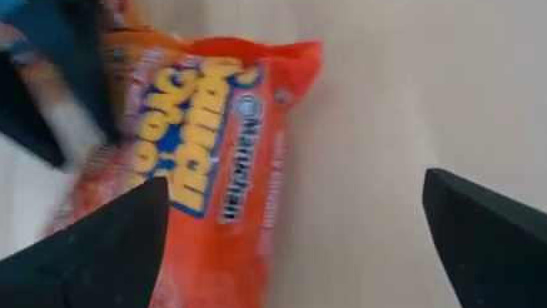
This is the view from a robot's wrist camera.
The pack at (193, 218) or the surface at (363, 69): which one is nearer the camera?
the pack at (193, 218)
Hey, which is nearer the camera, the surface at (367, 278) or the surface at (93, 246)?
the surface at (93, 246)
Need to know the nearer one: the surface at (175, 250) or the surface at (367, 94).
the surface at (175, 250)
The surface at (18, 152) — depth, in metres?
0.229 meters
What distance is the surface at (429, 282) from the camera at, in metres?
0.158 meters
